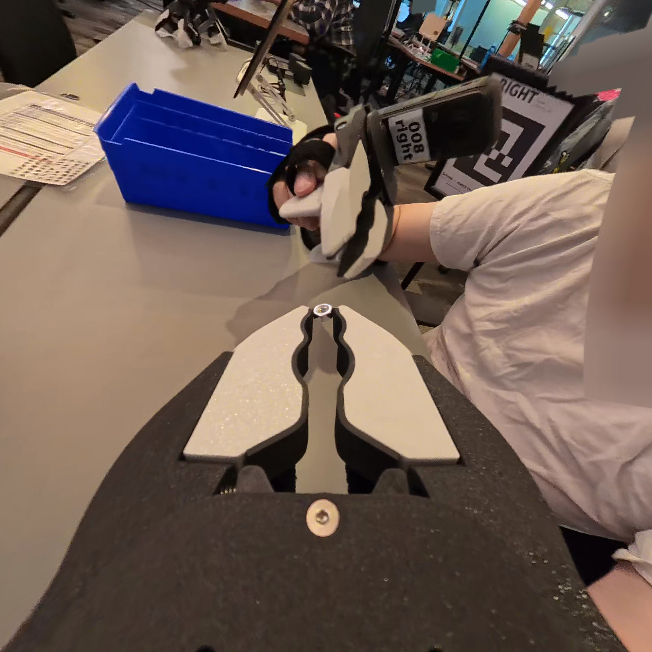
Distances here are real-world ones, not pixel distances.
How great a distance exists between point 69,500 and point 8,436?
78 mm

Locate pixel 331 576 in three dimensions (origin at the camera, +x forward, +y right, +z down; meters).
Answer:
(0.043, 0.001, 0.039)

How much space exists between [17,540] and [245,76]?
0.857m

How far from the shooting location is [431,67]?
3.426 m

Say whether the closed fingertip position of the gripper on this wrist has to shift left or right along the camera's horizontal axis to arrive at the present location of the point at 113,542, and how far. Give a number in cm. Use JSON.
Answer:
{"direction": "left", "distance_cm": 3.7}

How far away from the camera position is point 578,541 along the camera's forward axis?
398 mm

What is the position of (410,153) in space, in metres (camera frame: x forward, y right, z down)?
(0.236, 0.073, -0.149)

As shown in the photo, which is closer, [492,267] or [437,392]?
[437,392]

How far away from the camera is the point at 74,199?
0.407m

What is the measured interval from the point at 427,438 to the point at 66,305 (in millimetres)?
403

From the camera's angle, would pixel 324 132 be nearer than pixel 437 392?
No

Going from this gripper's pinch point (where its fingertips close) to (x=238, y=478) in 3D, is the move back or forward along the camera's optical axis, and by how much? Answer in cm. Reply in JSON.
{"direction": "back", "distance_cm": 8.6}

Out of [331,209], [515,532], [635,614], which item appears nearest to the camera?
[515,532]

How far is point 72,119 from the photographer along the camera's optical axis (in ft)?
1.715

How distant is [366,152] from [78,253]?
0.385 m

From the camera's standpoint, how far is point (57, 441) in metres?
0.237

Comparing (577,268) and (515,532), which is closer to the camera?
(515,532)

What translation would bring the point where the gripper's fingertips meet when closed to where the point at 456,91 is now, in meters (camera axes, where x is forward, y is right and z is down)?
(0.045, 0.092, -0.155)

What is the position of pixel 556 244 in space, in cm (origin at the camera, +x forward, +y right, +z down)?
(33.5, 28.2, -10.0)

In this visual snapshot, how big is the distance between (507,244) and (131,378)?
490 millimetres

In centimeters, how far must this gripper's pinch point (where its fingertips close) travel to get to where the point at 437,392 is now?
7.7

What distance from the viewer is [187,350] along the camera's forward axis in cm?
32.2

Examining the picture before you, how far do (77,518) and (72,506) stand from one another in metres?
0.011

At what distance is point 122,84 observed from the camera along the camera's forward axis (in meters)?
0.740

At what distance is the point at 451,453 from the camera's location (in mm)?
65

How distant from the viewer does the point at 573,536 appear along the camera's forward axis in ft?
1.316

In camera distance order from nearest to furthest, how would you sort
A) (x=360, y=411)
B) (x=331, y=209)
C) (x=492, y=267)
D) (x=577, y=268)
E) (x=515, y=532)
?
(x=515, y=532) < (x=360, y=411) < (x=331, y=209) < (x=577, y=268) < (x=492, y=267)
